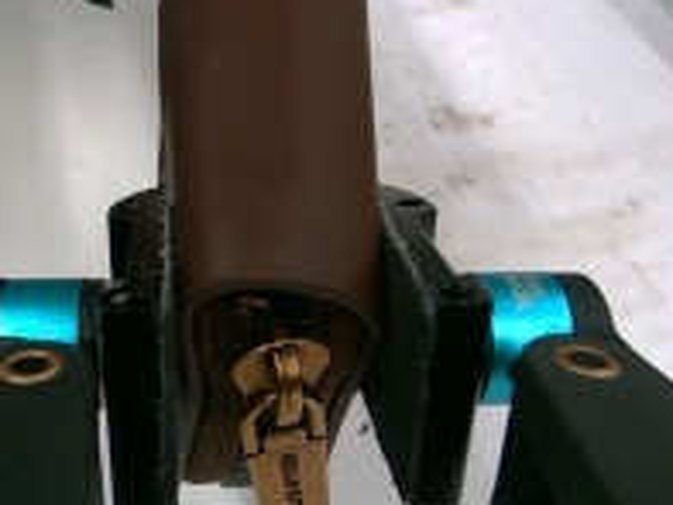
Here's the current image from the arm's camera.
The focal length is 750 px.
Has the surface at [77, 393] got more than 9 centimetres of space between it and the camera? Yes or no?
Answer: No
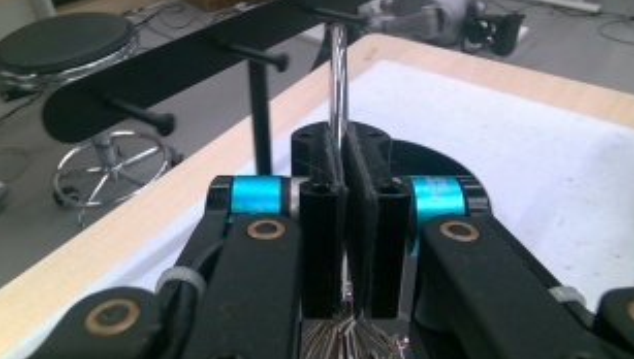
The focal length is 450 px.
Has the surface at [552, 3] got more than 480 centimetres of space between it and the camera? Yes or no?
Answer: No
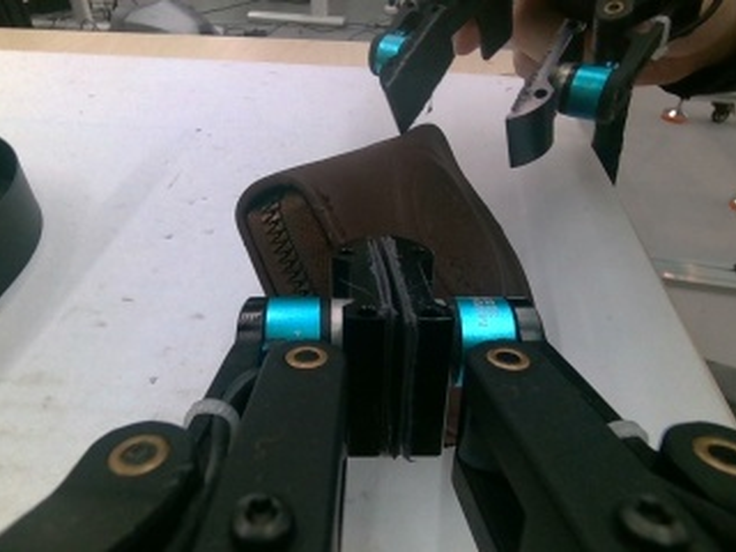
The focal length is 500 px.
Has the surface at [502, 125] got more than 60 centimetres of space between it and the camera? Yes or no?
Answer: No
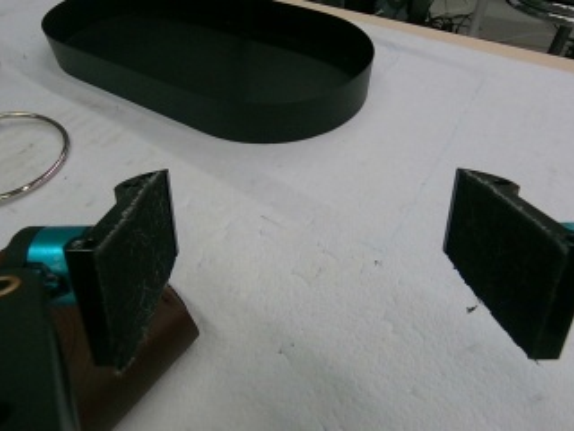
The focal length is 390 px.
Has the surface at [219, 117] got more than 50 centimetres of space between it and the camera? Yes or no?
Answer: No
